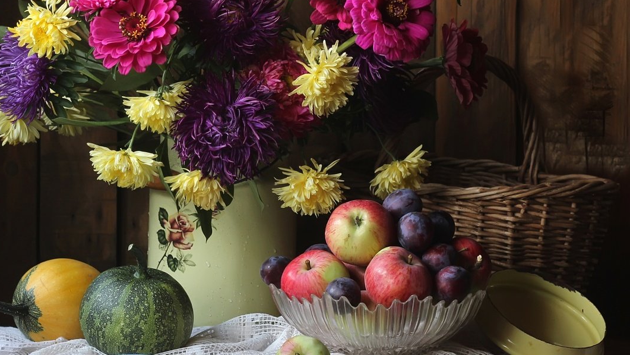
Input: Verify: the wicker basket @ (525, 204) has smaller depth from the camera than point (616, 30). Reply YES or NO.
Output: YES.
Input: Depth estimate for the red apple @ (359, 231), please. A rough figure will do.
Output: 1.2 m.
Input: Checking: how far is the green striped pumpkin @ (135, 310) from my camera right now? A rough figure will do.
Output: 1.2 m.
Input: Estimate the distance that separates the basket handle @ (526, 119) and the green striped pumpkin @ (135, 310). A rough figure will do.
Output: 0.6 m.
Input: Let me check the distance from the wicker basket @ (525, 204) to point (521, 47). A rough figure will do.
Output: 0.4 m.
